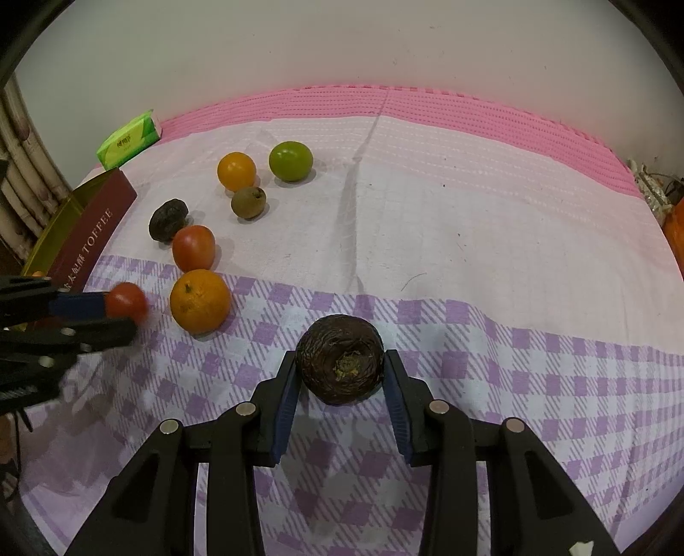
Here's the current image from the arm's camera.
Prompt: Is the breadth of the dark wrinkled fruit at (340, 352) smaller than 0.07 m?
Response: Yes.

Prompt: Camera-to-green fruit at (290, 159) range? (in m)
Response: It's 0.189 m away.

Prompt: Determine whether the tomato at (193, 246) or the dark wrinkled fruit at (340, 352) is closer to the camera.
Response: The nearer one is the dark wrinkled fruit.

